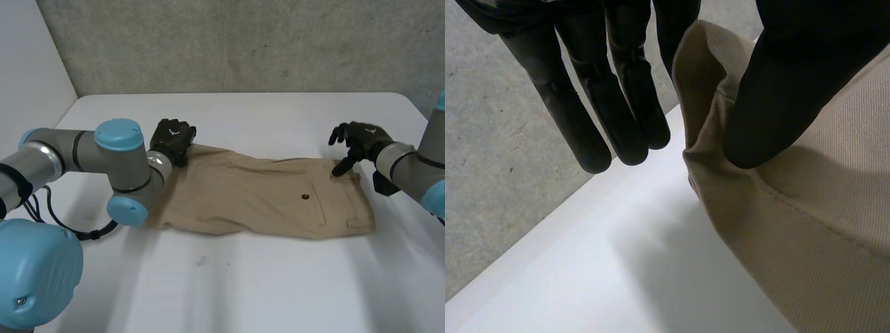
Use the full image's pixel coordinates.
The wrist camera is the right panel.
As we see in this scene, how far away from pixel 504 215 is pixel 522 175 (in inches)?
2.89

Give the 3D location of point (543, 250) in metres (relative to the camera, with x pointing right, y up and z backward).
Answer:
(-0.170, -0.112, -0.371)

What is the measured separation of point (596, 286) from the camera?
247mm

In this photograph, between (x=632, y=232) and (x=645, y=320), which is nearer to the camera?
(x=645, y=320)

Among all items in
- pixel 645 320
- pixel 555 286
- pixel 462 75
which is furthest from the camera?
pixel 462 75

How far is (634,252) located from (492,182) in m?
0.323

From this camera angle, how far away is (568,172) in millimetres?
496

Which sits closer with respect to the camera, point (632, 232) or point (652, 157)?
point (632, 232)

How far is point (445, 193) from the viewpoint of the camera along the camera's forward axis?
0.419 meters

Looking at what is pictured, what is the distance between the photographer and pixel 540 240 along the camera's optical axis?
1.331ft

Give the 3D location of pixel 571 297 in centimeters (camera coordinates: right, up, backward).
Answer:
(-9.1, -12.1, -25.3)

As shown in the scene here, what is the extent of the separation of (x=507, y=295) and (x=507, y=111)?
11.11 inches

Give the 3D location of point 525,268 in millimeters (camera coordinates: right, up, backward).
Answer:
(-190, -133, -360)

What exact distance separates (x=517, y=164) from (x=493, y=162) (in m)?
0.035

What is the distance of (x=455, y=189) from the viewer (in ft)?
1.392

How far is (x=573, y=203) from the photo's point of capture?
1.492 feet

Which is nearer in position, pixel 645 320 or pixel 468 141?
pixel 645 320

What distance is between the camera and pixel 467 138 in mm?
425

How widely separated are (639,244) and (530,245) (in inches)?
9.55

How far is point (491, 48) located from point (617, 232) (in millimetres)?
367

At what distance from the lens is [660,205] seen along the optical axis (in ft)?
0.975

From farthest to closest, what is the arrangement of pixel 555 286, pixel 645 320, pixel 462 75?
pixel 462 75, pixel 555 286, pixel 645 320

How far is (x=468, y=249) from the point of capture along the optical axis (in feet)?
1.438
